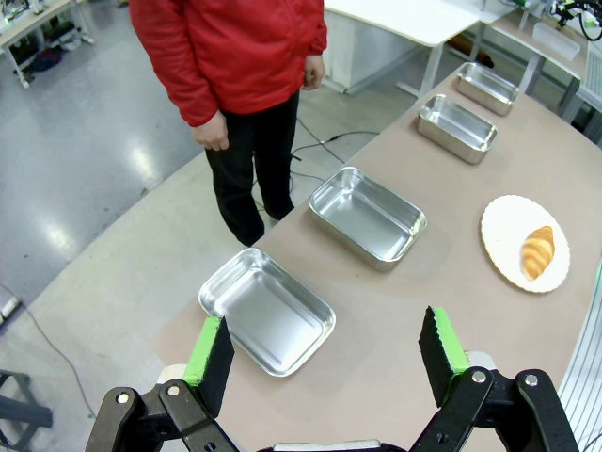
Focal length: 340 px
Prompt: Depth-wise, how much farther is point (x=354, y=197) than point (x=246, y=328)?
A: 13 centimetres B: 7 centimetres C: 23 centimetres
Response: A

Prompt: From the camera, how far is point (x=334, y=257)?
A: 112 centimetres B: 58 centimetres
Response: B

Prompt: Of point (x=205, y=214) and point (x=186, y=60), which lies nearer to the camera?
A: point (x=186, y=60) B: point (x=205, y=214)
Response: A

